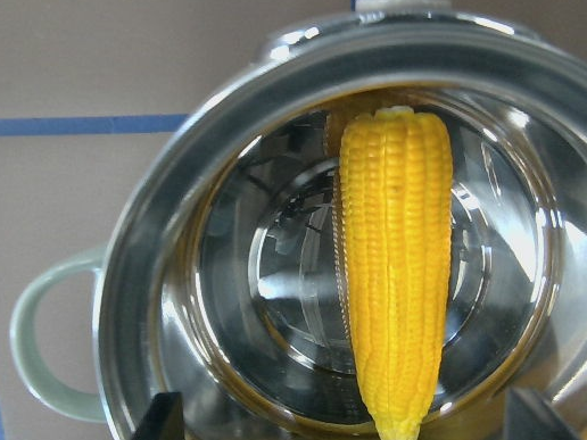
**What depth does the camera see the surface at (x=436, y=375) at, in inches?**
10.0 inches.

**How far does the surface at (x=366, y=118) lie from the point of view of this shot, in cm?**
Looks like 20.4 centimeters.

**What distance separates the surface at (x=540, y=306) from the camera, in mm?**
It's about 272 millimeters away.

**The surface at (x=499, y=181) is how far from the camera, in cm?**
The camera is 26.0 centimeters from the surface at (x=499, y=181).

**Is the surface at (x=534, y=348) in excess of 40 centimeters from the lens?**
No.

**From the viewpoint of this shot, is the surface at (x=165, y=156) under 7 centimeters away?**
No.

